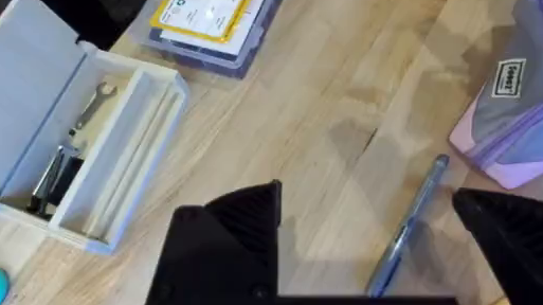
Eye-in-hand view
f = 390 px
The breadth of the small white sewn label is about 2.0 centimetres.
